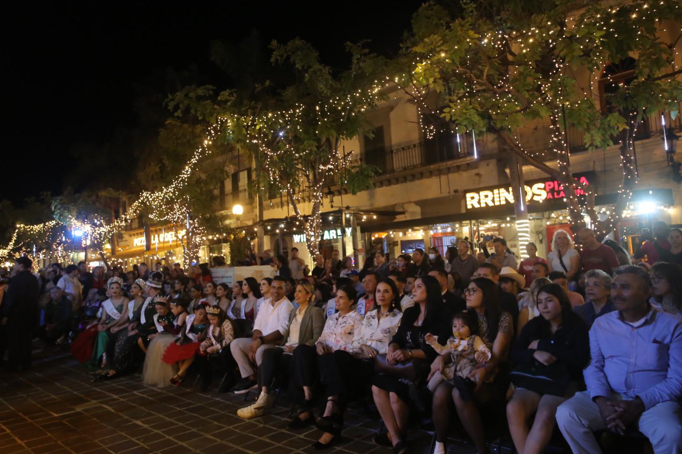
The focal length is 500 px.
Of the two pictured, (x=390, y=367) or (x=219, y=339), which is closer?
(x=390, y=367)

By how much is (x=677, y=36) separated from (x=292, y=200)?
10638 millimetres

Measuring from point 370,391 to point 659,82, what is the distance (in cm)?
760

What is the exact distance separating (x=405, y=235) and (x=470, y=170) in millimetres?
3287

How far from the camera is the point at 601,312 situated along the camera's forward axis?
429 cm

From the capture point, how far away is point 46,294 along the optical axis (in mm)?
11866

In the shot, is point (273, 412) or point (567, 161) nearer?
point (273, 412)

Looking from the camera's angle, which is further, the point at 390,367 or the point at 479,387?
the point at 390,367

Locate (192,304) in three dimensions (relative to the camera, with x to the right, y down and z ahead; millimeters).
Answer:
(-2612, 1374, 8719)

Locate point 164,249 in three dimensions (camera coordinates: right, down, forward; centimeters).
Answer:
(-996, 128, 2794)

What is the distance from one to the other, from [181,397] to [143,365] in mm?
1578

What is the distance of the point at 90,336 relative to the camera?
938 cm

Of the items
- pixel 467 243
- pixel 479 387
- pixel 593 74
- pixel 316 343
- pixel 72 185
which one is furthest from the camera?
pixel 72 185

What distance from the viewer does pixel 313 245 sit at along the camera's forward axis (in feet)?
50.0

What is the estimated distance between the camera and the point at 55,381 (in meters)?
8.32

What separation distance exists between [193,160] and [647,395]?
17792 millimetres

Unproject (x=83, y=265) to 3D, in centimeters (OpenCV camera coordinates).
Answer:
(-770, 114, 1474)

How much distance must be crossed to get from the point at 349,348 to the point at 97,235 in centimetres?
2874

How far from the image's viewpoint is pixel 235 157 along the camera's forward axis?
24.4 m

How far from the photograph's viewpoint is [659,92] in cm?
875

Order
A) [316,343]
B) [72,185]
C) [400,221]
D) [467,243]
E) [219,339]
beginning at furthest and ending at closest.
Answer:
[72,185], [400,221], [467,243], [219,339], [316,343]

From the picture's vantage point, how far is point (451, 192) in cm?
1617

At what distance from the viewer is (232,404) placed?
20.8 feet
